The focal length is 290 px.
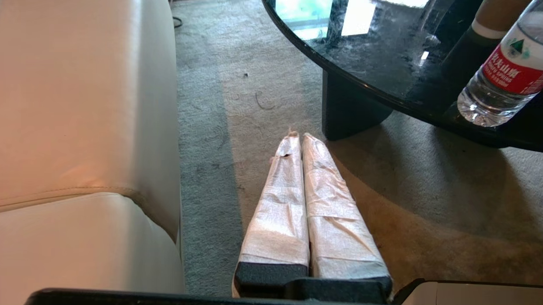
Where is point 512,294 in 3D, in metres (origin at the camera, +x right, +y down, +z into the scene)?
(0.374, 0.221, 0.430)

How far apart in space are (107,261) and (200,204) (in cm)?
50.4

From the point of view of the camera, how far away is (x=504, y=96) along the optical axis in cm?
32.5

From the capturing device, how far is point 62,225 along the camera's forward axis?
1.041 feet

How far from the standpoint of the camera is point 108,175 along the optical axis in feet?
1.19

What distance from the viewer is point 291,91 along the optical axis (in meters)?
1.05

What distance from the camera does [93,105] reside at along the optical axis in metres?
0.41

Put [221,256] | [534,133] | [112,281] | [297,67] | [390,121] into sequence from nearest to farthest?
[112,281], [534,133], [221,256], [390,121], [297,67]

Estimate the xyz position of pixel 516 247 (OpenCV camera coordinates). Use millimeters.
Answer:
(641, 249, 726)

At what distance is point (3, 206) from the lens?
13.04 inches

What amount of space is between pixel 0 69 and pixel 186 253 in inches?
20.50

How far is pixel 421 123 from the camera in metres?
0.96

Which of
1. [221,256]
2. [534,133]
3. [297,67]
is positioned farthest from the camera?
[297,67]

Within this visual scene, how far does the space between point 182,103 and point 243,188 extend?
16.38 inches

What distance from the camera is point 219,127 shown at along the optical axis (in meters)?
0.96

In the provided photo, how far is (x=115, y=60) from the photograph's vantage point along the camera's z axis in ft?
1.53

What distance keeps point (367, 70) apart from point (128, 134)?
0.37 m

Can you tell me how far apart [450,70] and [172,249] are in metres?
0.54

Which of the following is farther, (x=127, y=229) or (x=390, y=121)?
(x=390, y=121)

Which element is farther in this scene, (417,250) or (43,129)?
(417,250)

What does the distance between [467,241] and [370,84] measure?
0.59 meters

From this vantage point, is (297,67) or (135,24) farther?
(297,67)

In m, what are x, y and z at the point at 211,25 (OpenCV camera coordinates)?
(-0.275, -0.580, 1.303)
